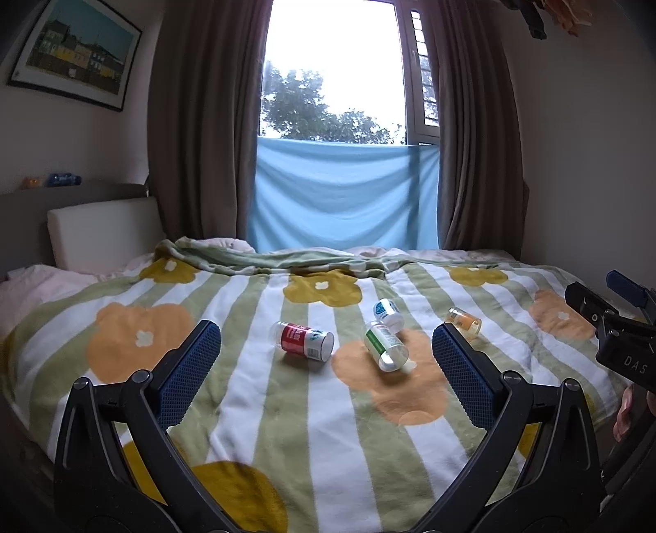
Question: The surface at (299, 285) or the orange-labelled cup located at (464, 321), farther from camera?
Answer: surface at (299, 285)

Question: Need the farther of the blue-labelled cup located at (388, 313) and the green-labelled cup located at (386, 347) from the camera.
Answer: blue-labelled cup

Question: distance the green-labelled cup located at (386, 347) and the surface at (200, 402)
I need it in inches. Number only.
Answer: 14.0

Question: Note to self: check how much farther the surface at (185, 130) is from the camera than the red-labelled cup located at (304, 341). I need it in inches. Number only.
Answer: 22.1

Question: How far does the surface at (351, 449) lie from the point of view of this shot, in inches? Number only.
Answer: 11.1

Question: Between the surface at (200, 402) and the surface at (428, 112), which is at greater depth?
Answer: surface at (428, 112)

